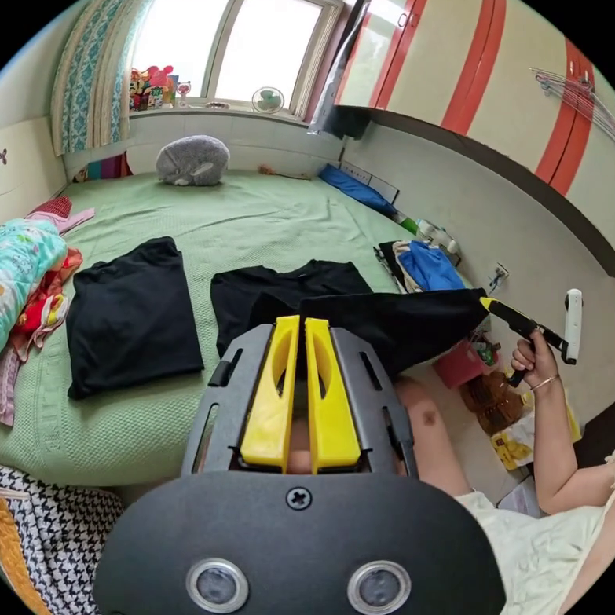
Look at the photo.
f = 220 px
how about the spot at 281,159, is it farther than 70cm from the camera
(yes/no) yes
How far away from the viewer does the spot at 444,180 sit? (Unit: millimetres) 1224mm
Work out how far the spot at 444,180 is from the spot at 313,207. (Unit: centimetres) 95.5cm
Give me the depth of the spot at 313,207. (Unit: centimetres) 120.8cm
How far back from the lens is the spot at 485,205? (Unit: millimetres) 1046mm
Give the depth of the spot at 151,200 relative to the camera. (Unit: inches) 34.9in
